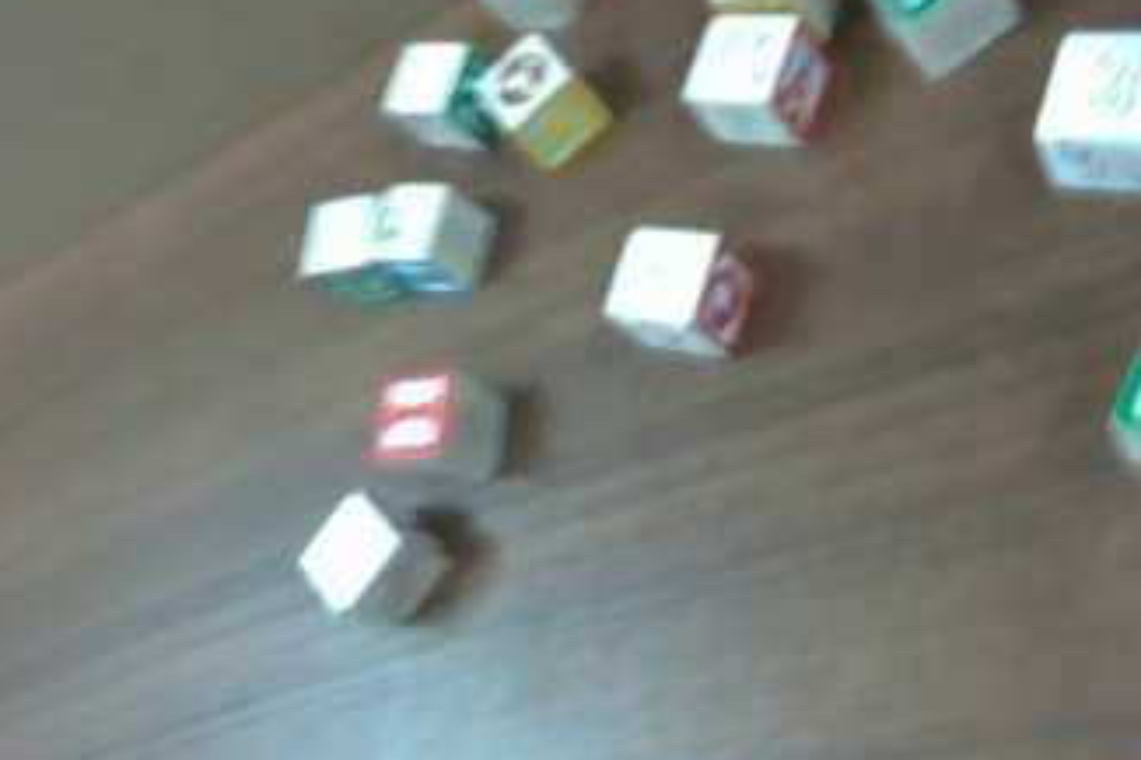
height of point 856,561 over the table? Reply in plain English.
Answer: It's 0.0 inches up.
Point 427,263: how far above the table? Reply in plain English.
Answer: Its height is 0.9 inches.
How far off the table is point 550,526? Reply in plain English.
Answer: It's 0.0 inches up.
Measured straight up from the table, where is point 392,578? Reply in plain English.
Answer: Its height is 0.8 inches.
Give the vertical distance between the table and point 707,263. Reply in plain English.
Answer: Its height is 1.2 inches.
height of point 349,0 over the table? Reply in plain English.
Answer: It's 1.0 inches up.
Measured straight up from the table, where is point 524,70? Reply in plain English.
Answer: Its height is 1.2 inches.
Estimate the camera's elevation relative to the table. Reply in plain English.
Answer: The camera is at 11.9 inches.
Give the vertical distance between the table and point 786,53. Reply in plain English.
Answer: Its height is 1.1 inches.
